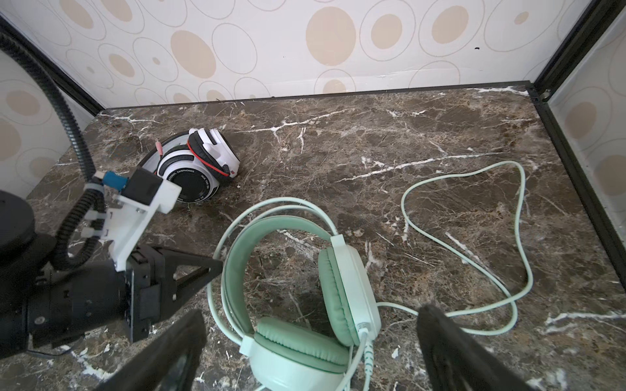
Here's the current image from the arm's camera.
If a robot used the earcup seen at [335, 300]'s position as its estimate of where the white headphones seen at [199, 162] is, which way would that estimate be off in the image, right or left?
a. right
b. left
a. right
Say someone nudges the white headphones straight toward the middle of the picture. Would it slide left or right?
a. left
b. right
b. right
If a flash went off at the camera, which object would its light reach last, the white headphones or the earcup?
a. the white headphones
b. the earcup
a. the white headphones
